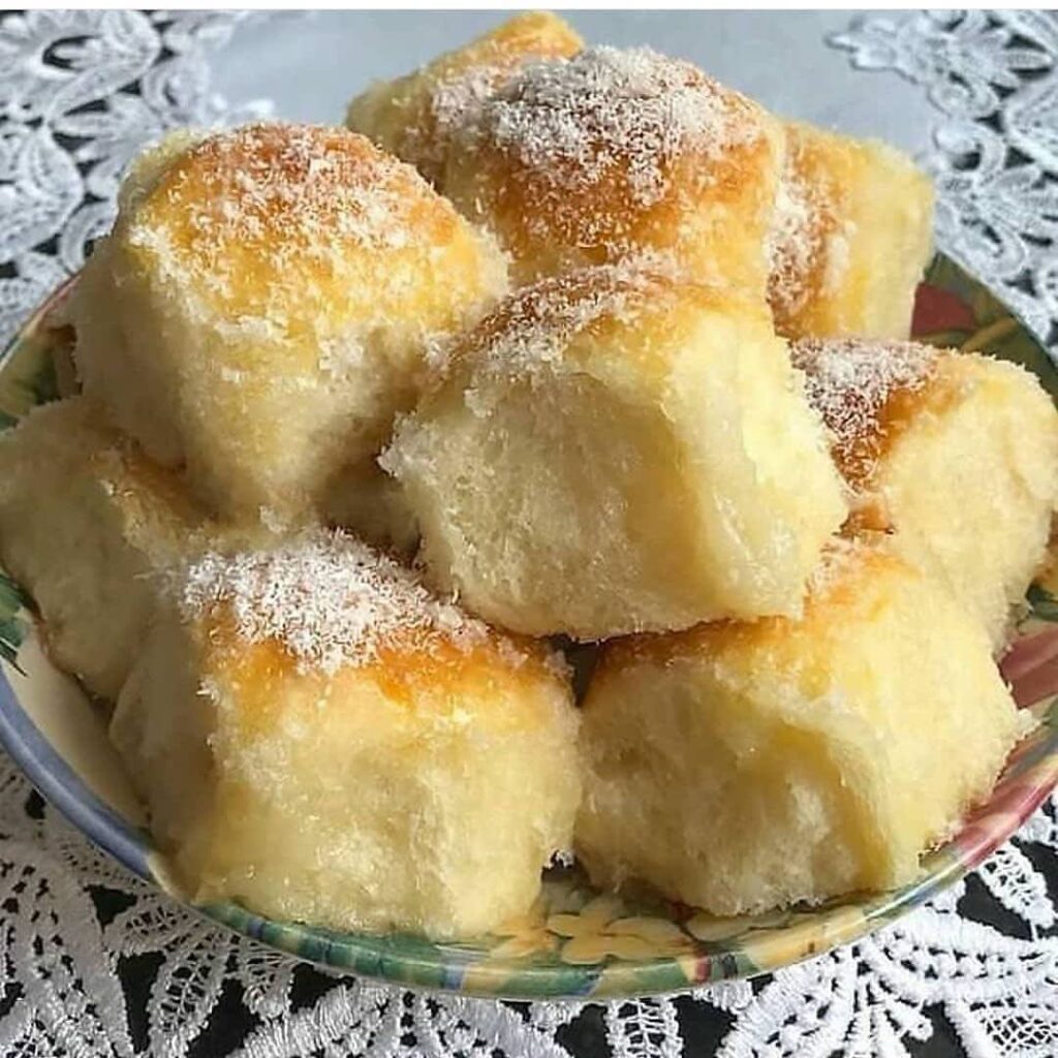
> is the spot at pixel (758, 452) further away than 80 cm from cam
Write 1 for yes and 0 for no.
0
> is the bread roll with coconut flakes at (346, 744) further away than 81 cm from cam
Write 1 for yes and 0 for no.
0
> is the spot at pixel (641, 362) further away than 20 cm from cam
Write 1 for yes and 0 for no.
1
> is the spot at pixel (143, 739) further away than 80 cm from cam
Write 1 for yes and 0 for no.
0
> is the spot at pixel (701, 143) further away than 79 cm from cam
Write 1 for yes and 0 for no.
0
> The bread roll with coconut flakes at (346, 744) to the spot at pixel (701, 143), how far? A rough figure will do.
roughly 13 cm
